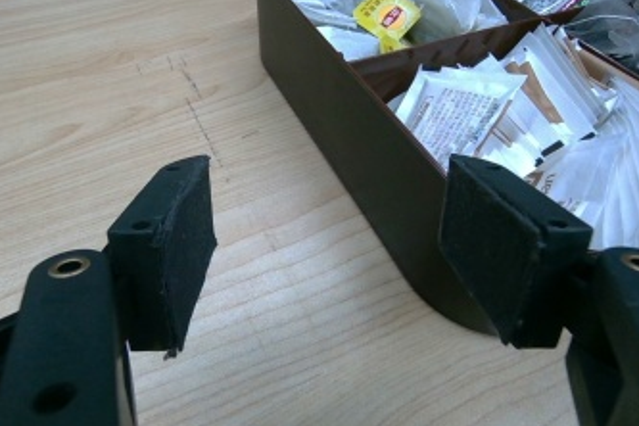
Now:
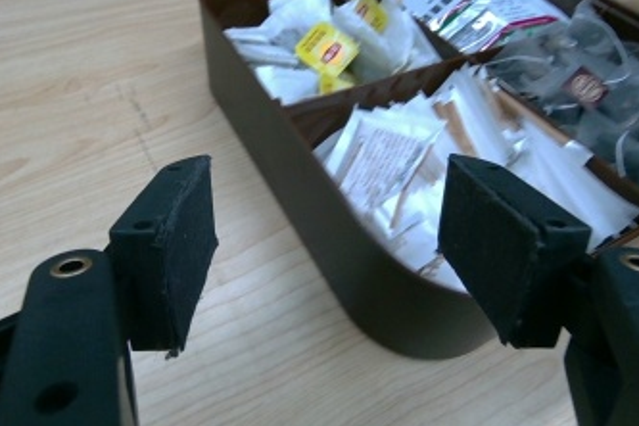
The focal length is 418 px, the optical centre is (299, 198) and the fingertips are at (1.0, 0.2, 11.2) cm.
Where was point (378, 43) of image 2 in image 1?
[445, 3]
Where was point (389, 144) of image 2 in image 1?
[460, 103]
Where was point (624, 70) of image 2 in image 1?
out of view
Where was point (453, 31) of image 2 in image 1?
out of view
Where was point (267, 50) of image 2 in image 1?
[326, 13]
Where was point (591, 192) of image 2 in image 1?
out of view
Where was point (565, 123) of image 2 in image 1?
out of view
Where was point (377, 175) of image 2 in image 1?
[446, 135]
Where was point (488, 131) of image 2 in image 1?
[571, 91]
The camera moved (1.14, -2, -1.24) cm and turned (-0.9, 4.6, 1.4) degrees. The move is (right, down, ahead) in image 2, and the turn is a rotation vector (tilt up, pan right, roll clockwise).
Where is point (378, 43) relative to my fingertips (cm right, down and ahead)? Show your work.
Match in image 1: (445, 3)
Lens distortion: small
Without the rotation = (445, 3) rotated by (0.9, -4.6, -1.4) degrees = (404, -3)
Parallax in y = -3 - 43 = -46 px
Pixels from centre = -3 - 198 = -201 px
Depth = (focal length × move down - pixels from centre × move ahead) / parallax = (418 × (-2) - (-201) × (-1.24)) / (-46) = (-836 - 249.24) / (-46) = -1085.24 / (-46) = 23.6 cm
Right of the camera = (x - centre x) × depth / focal length = (378 - 299) × 23.6 / 418 = 4.5 cm
Down from the camera = (y - centre y) × depth / focal length = (43 - 198) × 23.6 / 418 = -8.8 cm
Offset = (right, down, depth) - fingertips = (4.5, -8.8, 23.6) - (1.0, 0.2, 11.2) = (3.5, -9.0, 12.4) cm
Between the fingers? no
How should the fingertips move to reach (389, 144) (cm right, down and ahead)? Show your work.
Match in image 1: (460, 103)
Lens distortion: small
Without the rotation = (460, 103) rotated by (0.9, -4.6, -1.4) degrees = (421, 95)
Parallax in y = 95 - 144 = -49 px
Pixels from centre = 95 - 198 = -103 px
Depth = (focal length × move down - pixels from centre × move ahead) / parallax = (418 × (-2) - (-103) × (-1.24)) / (-49) = (-836 - 127.72) / (-49) = -963.72 / (-49) = 19.7 cm
Right of the camera = (x - centre x) × depth / focal length = (389 - 299) × 19.7 / 418 = 4.2 cm
Down from the camera = (y - centre y) × depth / focal length = (144 - 198) × 19.7 / 418 = -2.5 cm
Offset = (right, down, depth) - fingertips = (4.2, -2.5, 19.7) - (1.0, 0.2, 11.2) = (3.2, -2.7, 8.5) cm
Between the fingers? no
